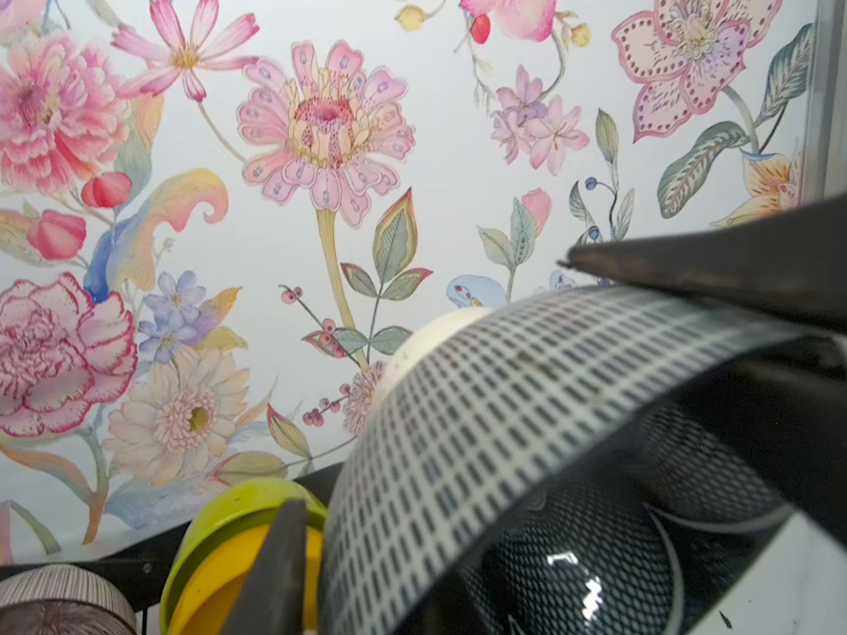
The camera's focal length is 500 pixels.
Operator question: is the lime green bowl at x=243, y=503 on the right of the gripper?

Nope.

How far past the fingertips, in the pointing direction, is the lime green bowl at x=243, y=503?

12.9 cm in the pointing direction.

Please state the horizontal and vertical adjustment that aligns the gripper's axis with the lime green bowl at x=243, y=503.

The gripper should go 5.9 cm to the left and 15.7 cm down.

